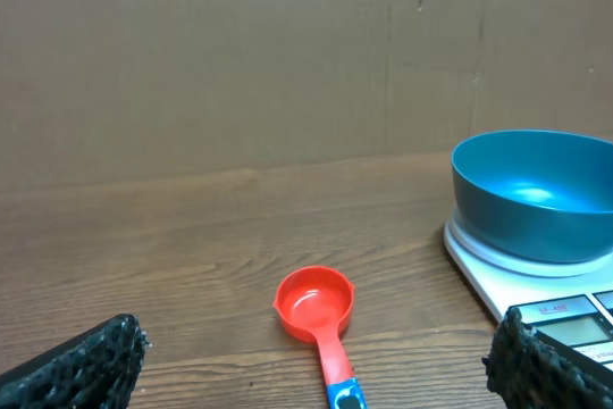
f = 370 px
Q: Should the camera pan left to bring the white scale at column 602, row 302 to the centre of the shot? Format: JSON
A: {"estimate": "no"}
Q: To tow the blue bowl at column 562, row 192 further from the centre of the photo, which side of it should the rope be tied to, left or right? Format: JSON
A: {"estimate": "right"}
